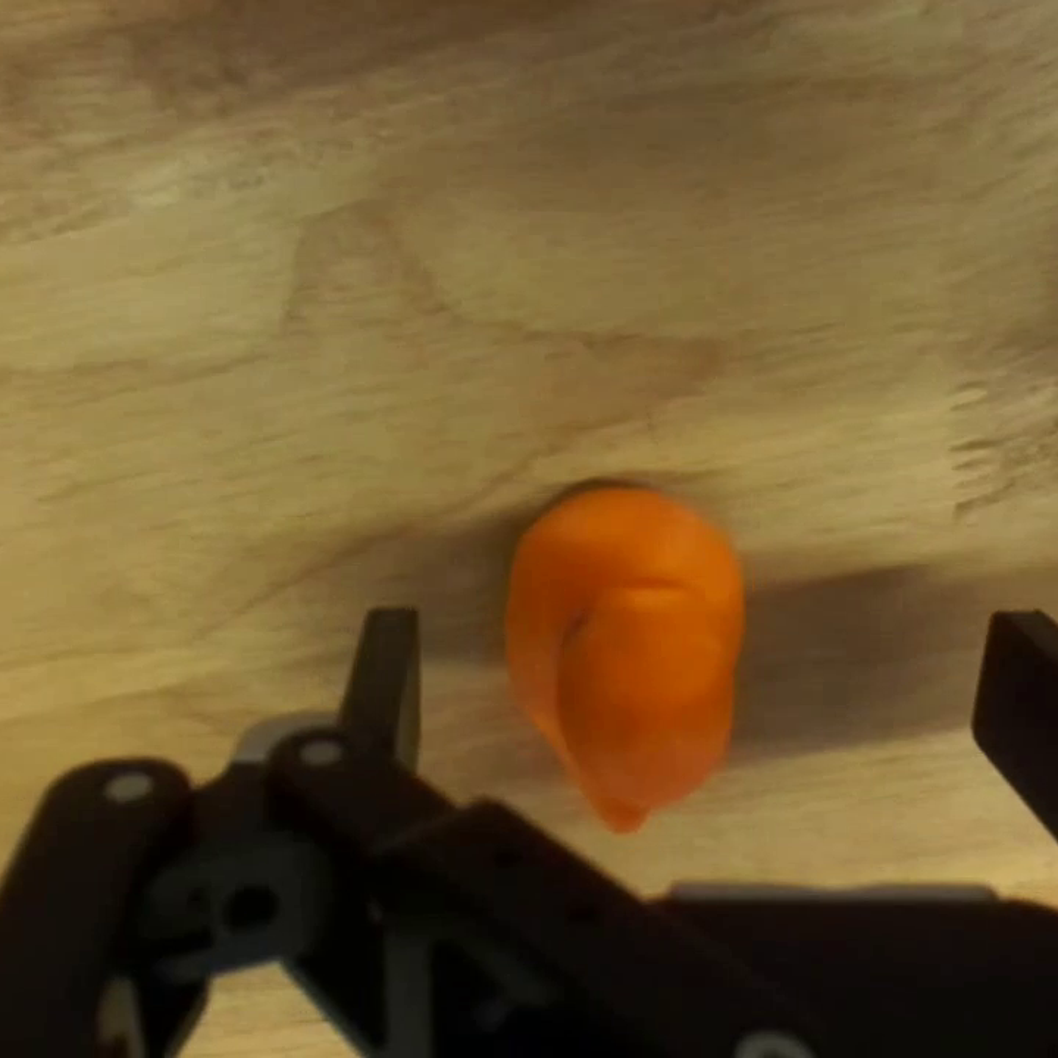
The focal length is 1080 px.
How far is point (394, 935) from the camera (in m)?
0.095
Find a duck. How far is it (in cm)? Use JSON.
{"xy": [632, 653], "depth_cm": 14.1}
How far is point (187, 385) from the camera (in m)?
0.164
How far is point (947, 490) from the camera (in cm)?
16.7
